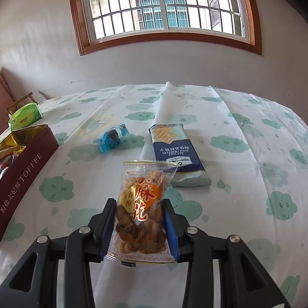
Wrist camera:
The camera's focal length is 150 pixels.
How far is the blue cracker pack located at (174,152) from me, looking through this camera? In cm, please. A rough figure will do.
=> roughly 18 centimeters
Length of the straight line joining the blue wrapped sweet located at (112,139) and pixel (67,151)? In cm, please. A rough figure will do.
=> roughly 9 centimeters
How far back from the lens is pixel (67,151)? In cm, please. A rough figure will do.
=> roughly 23 centimeters
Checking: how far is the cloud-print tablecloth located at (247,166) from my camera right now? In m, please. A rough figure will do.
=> roughly 0.18 meters
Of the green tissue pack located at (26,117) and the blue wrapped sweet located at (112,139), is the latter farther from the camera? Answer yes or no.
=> no
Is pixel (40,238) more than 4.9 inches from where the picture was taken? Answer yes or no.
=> no
